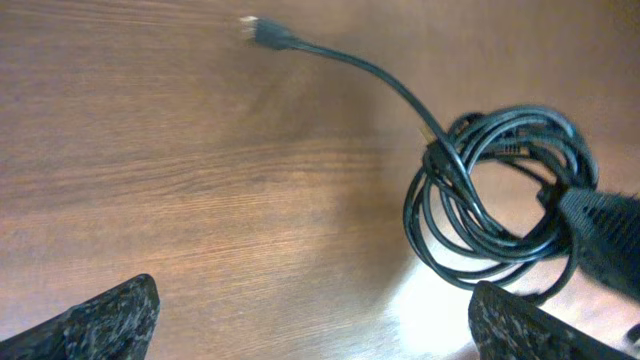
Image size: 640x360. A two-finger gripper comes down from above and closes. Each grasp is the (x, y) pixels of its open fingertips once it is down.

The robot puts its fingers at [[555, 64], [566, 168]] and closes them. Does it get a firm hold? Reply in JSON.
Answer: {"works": false, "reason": "slips"}

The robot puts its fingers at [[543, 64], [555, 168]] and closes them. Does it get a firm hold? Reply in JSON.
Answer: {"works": false, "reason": "finger_hits_object"}

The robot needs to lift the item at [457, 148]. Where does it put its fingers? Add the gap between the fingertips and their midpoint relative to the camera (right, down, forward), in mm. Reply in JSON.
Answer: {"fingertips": [[476, 179], [485, 94]], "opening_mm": 70, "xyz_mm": [126, -35, 254]}

